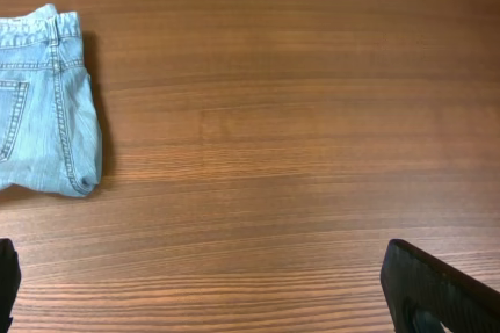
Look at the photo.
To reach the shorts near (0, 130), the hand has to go left.
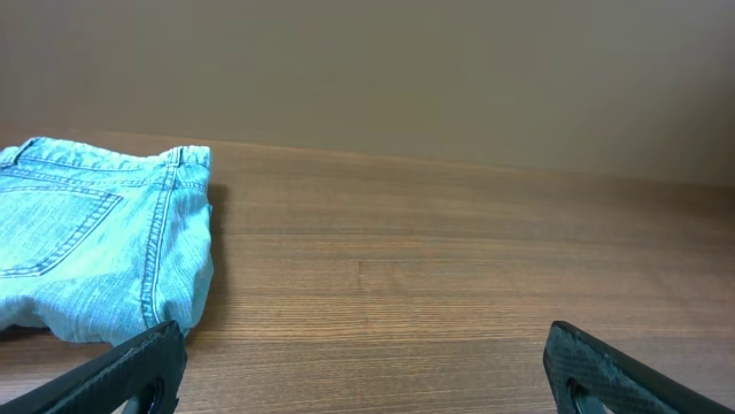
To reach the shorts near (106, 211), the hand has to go left.
